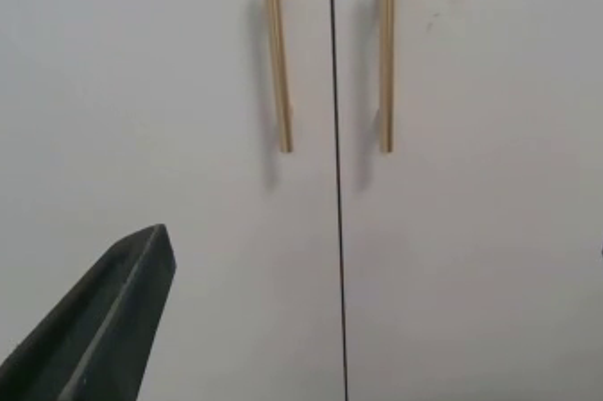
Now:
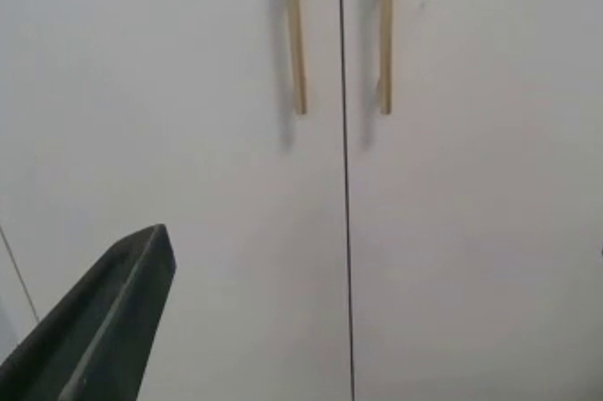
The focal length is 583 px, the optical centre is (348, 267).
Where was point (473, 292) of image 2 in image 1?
[484, 344]
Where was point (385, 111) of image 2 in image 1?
[385, 148]
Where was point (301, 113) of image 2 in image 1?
[286, 149]
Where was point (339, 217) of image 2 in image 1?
[331, 263]
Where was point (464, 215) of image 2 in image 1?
[475, 262]
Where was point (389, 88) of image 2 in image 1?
[390, 122]
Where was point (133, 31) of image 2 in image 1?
[85, 54]
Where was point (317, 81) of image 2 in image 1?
[305, 112]
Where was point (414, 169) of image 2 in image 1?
[418, 211]
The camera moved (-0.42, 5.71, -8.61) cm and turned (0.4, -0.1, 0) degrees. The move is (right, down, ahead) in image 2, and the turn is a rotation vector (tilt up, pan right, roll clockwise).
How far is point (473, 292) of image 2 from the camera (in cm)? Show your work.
Same point in image 1: (484, 344)
Lens distortion: small
Without the rotation = (484, 344) rotated by (-0.4, 0.1, 0) degrees = (485, 348)
Parallax in y = 348 - 292 = 56 px
Pixels from centre = 348 - 267 = 81 px
Depth = (focal length * move down - pixels from centre * move ahead) / parallax = (583 * 5.71 - 81 * (-8.61)) / 56 = (3328.93 - (-697.41)) / 56 = 4026.34 / 56 = 71.9 cm
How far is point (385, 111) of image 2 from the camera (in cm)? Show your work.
Same point in image 1: (385, 148)
Lens distortion: small
Without the rotation = (385, 148) rotated by (-0.4, 0.1, 0) degrees = (386, 152)
Parallax in y = 152 - 111 = 41 px
Pixels from centre = 152 - 267 = -115 px
Depth = (focal length * move down - pixels from centre * move ahead) / parallax = (583 * 5.71 - (-115) * (-8.61)) / 41 = (3328.93 - 990.15) / 41 = 2338.78 / 41 = 57.0 cm
